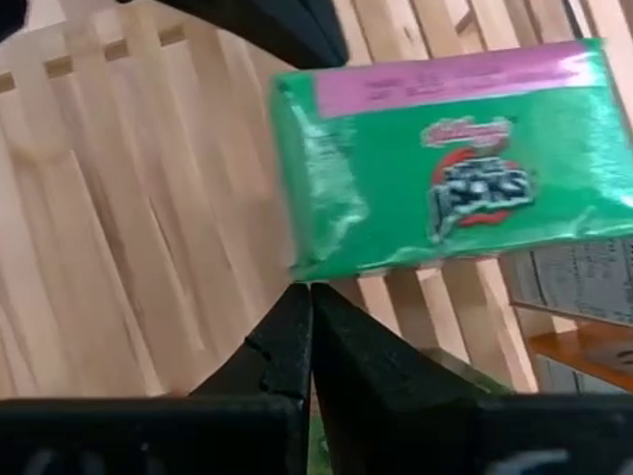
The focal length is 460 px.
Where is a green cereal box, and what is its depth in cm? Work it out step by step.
Pixel: (460, 157)
Endpoints: (448, 59), (476, 256)
Size in the image = √((476 − 448)² + (256 − 59)²) = 199 px
Actual size ≈ 4.6 cm
Depth = focal length × actual size / size in the image = 460 × 4.6 / 199 = 10.6 cm
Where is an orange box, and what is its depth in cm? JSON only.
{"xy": [602, 358], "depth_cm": 16.7}
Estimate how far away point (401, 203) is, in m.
0.098
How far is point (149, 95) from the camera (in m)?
0.208
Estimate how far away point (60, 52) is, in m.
0.209
